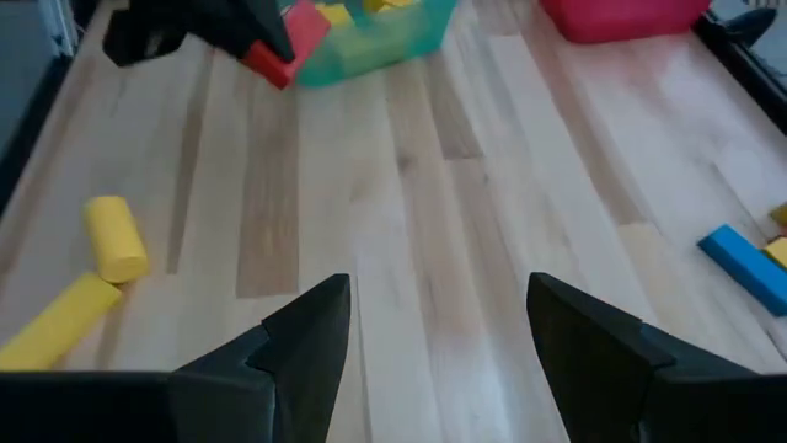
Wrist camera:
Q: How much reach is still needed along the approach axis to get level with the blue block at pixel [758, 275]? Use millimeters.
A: Approx. 175 mm
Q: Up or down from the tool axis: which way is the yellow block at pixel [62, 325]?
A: Down
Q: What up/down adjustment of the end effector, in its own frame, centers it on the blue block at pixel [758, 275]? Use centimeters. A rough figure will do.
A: Down: 9 cm
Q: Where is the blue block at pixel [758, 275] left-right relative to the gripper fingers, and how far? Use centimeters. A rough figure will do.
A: Right: 26 cm
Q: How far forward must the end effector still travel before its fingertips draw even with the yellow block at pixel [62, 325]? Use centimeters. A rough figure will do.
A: Approx. 12 cm
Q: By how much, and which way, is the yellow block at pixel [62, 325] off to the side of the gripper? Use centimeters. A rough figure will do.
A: Left: 23 cm
